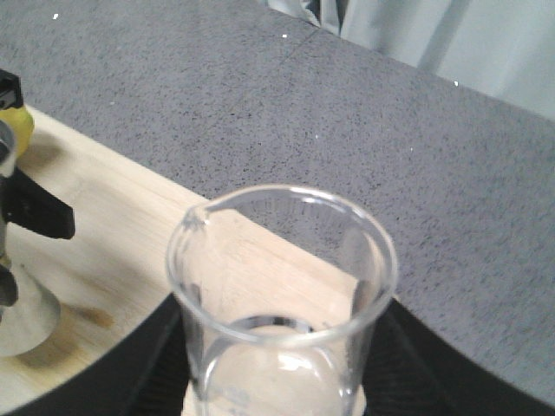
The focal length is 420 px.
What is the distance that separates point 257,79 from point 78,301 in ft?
0.972

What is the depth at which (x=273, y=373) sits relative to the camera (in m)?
0.113

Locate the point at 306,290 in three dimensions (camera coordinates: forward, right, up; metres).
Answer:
(0.134, 0.008, -0.029)

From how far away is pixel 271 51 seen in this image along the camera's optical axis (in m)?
0.503

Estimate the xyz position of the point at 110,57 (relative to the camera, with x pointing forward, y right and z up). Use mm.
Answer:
(456, -181, 151)

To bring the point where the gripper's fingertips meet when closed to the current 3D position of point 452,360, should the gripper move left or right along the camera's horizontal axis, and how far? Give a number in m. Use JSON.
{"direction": "right", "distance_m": 0.030}

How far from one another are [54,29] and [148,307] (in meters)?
0.369

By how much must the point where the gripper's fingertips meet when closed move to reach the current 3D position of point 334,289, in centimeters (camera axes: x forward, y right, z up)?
(2.1, 1.7, 0.2)

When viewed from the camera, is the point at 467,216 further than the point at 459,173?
No

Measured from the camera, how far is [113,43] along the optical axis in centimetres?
47.3

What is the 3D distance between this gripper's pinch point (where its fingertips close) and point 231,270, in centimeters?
1.9

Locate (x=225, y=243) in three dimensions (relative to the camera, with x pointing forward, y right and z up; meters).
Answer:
(0.111, -0.014, -0.012)

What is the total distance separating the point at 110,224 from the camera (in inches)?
11.89

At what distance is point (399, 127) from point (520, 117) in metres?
0.151

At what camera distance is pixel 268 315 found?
0.130 m

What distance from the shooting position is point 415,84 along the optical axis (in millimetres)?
496

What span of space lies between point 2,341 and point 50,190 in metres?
0.133

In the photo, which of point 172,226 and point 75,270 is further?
point 172,226

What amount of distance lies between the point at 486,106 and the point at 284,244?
441 millimetres

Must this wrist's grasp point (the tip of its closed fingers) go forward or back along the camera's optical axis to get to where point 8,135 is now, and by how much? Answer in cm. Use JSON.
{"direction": "forward", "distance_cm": 6.6}

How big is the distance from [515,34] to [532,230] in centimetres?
22.5

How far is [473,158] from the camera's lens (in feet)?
1.392

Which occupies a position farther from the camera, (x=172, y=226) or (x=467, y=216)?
(x=467, y=216)

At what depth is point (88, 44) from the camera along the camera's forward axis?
0.466 m

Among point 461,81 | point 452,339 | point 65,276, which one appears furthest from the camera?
point 461,81

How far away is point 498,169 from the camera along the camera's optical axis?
41.8cm

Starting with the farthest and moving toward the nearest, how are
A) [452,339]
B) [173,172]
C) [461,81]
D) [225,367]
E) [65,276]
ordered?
[461,81]
[173,172]
[452,339]
[65,276]
[225,367]
